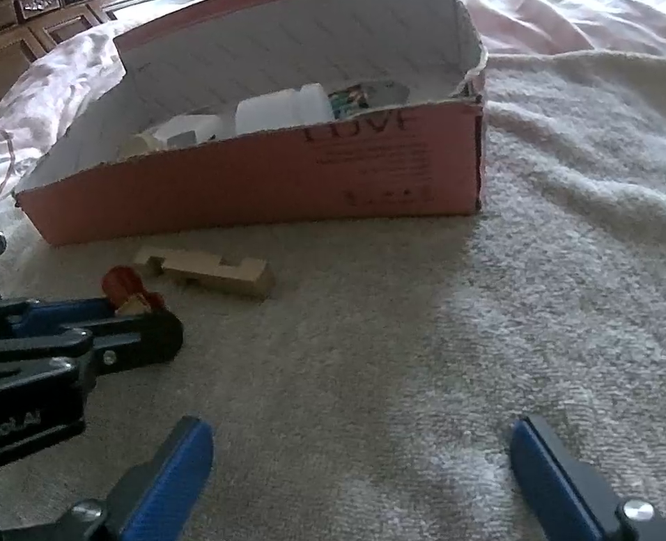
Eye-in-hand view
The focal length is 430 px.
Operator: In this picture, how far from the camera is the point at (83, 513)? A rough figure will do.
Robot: The point at (83, 513) lies at roughly 0.06 m from the camera.
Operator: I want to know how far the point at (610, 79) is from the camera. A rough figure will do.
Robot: From the look of it, the point at (610, 79) is 0.23 m from the camera.
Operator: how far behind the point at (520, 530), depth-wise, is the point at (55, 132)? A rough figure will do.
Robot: How much farther the point at (55, 132) is than the point at (520, 530) from the camera: 0.46 m.
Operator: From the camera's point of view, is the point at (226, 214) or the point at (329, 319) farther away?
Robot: Looking at the point at (329, 319) and the point at (226, 214), the one further back is the point at (226, 214).
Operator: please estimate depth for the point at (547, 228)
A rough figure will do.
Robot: The point at (547, 228) sits 0.16 m from the camera.
